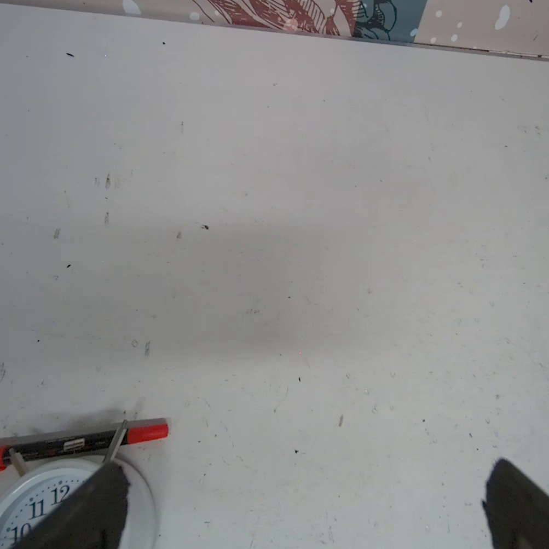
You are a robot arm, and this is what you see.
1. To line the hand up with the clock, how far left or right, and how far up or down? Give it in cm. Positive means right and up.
-14.2, -10.8
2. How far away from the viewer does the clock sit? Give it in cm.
20.8
